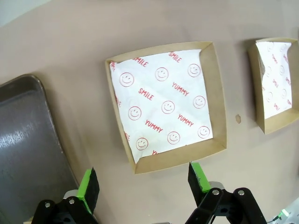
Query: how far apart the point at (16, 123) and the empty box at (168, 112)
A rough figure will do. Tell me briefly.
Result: roughly 22 centimetres
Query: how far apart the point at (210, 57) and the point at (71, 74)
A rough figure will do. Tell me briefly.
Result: roughly 18 centimetres
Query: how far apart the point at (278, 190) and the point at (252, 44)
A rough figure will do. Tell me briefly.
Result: roughly 36 centimetres
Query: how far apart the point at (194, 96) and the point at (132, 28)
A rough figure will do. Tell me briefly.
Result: roughly 12 centimetres
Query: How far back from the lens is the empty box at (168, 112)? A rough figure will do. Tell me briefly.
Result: Somewhere near 22 centimetres.
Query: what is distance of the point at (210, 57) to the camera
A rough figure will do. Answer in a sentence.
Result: I'd estimate 20 centimetres.
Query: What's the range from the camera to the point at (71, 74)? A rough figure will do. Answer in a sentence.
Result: I'd estimate 20 centimetres.
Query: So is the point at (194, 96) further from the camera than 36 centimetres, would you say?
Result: No
